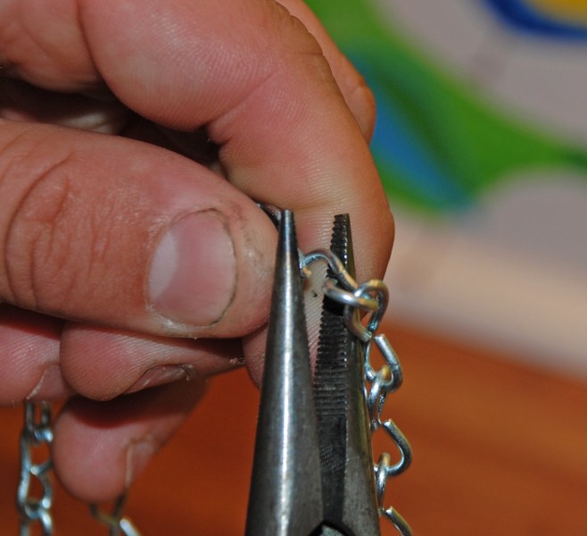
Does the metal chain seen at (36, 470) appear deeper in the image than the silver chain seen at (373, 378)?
yes
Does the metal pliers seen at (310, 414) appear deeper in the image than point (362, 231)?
no
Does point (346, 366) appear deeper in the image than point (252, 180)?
no
